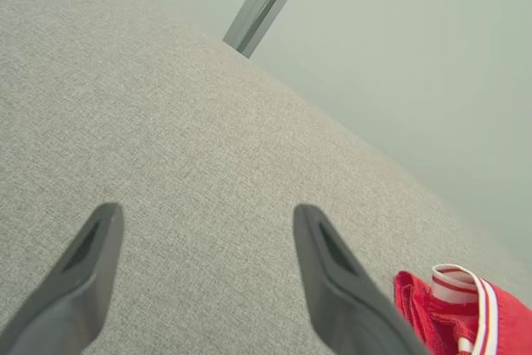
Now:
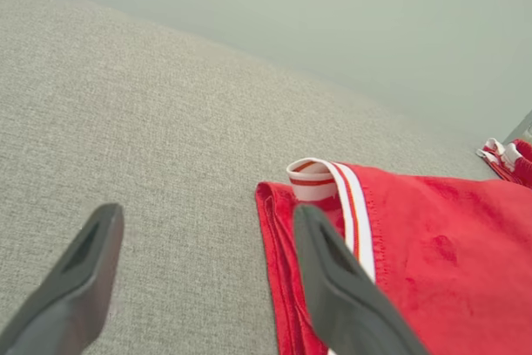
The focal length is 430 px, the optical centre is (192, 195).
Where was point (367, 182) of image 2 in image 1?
[502, 302]
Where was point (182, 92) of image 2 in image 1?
[346, 176]
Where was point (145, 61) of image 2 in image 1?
[320, 141]
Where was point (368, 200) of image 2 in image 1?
[501, 317]
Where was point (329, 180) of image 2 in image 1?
[469, 290]
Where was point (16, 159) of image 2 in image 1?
[230, 185]
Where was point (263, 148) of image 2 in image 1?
[404, 245]
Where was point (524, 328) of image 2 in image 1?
out of view
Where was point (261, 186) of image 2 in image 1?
[402, 274]
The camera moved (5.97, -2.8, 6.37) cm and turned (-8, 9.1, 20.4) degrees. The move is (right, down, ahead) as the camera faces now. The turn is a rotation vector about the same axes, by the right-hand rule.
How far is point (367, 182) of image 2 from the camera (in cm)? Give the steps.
In image 1: (502, 302)
Lens distortion: too large to triangulate
Depth by eye ≈ 22.1 cm
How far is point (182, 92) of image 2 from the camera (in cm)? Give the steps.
In image 1: (346, 176)
Lens distortion: small
Without the rotation = (346, 176) rotated by (8, -9.1, -20.4) degrees = (250, 78)
Shift in x = 250 − 182 = 68 px
Pixels from centre = 250 − 192 = 58 px
Depth = (focal length × move right − pixels from centre × move ahead) / shift = (430 × 5.97 − 58 × 6.37) / 68 = (2567.1 − 369.46) / 68 = 2197.64 / 68 = 32.3 cm
